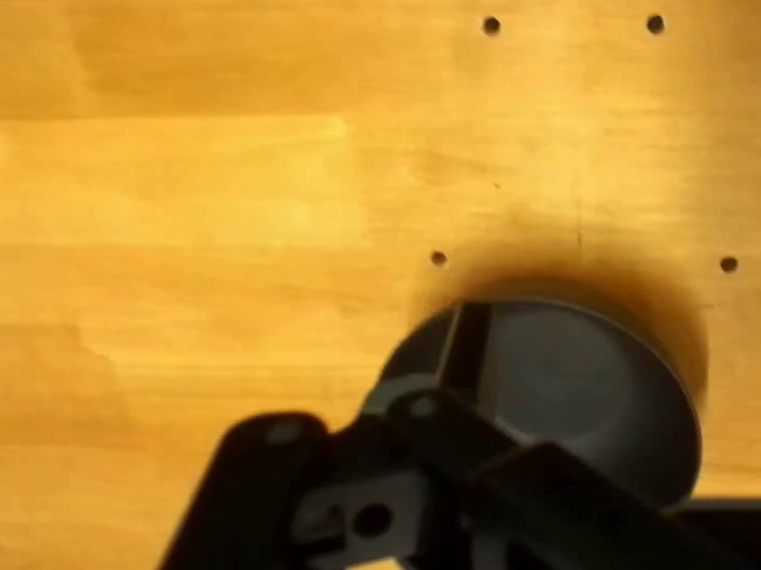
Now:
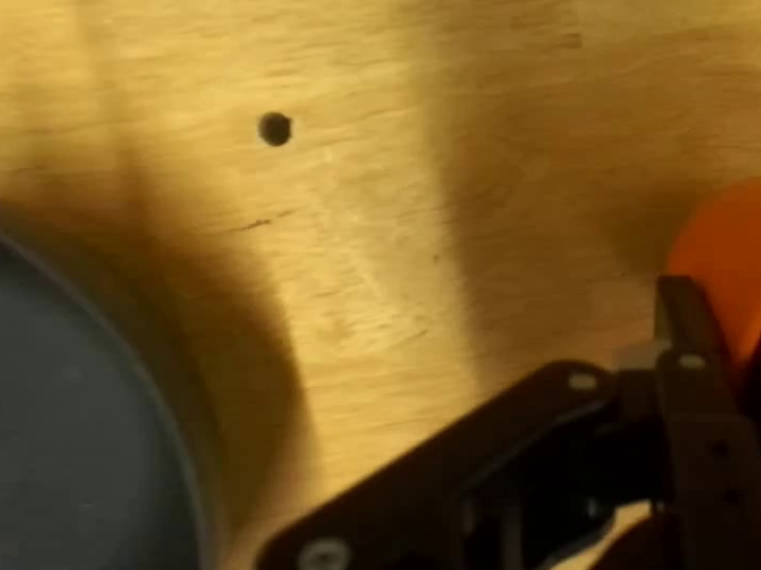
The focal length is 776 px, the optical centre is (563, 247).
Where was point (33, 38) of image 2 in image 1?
[617, 204]
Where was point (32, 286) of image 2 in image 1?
[591, 317]
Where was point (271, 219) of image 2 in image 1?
[714, 305]
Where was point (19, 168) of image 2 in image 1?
[595, 261]
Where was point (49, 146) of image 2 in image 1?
[612, 254]
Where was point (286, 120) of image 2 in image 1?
[735, 261]
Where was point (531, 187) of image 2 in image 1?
out of view
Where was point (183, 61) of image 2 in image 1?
[689, 226]
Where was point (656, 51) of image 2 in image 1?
out of view
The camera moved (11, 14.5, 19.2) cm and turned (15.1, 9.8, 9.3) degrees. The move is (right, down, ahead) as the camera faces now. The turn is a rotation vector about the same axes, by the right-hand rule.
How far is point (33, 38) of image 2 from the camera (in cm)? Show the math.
Match in image 1: (617, 204)
Lens distortion: small
Corrected for the turn = (617, 204) rotated by (-15.1, -9.8, -9.3) degrees = (493, 413)
Parallax in x = 493 − 33 = 460 px
Pixels from centre = 493 − 563 = -70 px
Depth = (focal length × move right − pixels from centre × move ahead) ÷ parallax = (776 × 11 − (-70) × 19.2) ÷ 460 = (8536 − (-1344)) ÷ 460 = 9880 ÷ 460 = 21.5 cm
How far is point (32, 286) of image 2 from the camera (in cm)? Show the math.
Match in image 1: (591, 317)
Lens distortion: small
Corrected for the turn = (591, 317) rotated by (-15.1, -9.8, -9.3) degrees = (484, 540)
Parallax in x = 484 − 32 = 452 px
Pixels from centre = 484 − 563 = -79 px
Depth = (focal length × move right − pixels from centre × move ahead) ÷ parallax = (776 × 11 − (-79) × 19.2) ÷ 452 = (8536 − (-1516.8)) ÷ 452 = 10052.8 ÷ 452 = 22.2 cm
